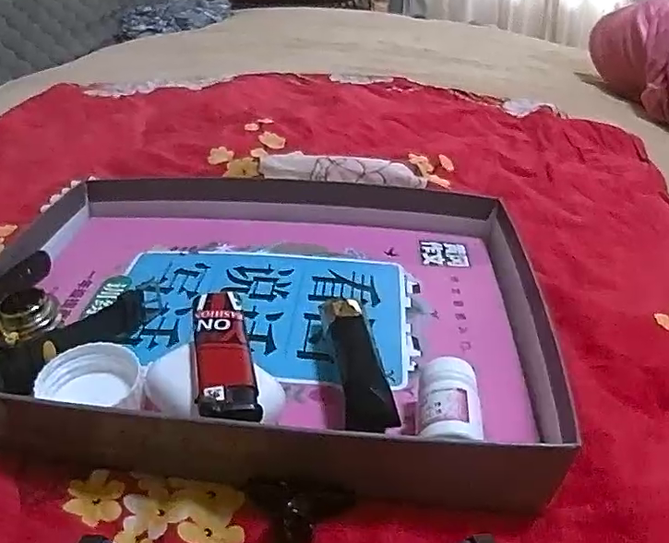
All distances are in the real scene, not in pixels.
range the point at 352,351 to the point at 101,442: 11.3 cm
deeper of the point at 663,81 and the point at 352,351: the point at 663,81
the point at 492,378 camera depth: 26.3 cm
